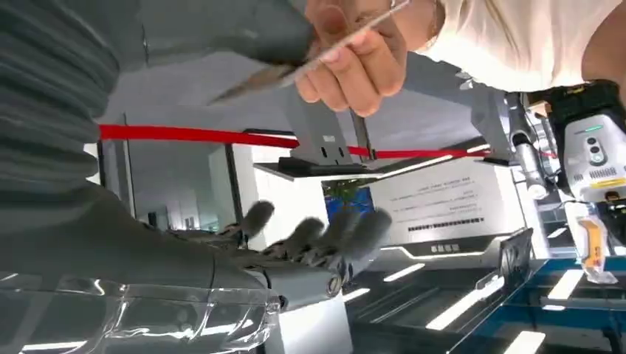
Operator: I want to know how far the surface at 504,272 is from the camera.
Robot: 389.8 cm.
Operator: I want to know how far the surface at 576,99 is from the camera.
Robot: 148.1 cm.
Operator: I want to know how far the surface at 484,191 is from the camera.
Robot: 611.9 cm.
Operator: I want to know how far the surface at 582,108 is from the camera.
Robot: 145.4 cm.
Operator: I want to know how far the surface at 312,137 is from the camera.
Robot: 134.0 cm.
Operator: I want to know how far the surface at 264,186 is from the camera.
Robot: 345.7 cm.
